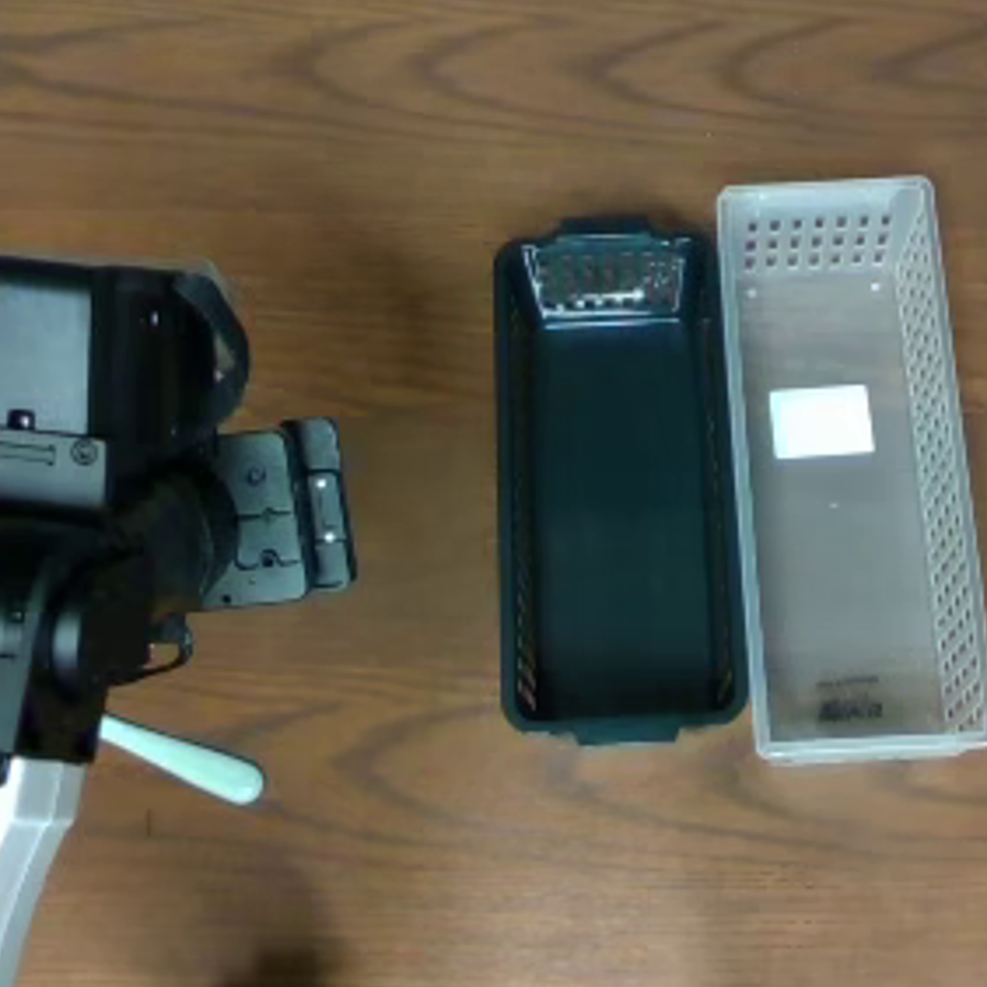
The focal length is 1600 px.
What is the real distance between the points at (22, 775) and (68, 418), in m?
0.11
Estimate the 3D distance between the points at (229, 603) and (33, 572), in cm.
18.2
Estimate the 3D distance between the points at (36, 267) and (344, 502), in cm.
17.8
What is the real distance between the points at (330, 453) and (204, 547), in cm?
7.7
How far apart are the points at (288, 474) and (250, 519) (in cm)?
2.3
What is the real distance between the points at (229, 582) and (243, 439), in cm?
5.4
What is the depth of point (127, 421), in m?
0.48
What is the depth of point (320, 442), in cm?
61.1
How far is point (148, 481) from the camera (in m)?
0.53
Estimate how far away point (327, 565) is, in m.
0.61
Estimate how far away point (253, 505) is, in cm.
58.8
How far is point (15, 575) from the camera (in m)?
0.41
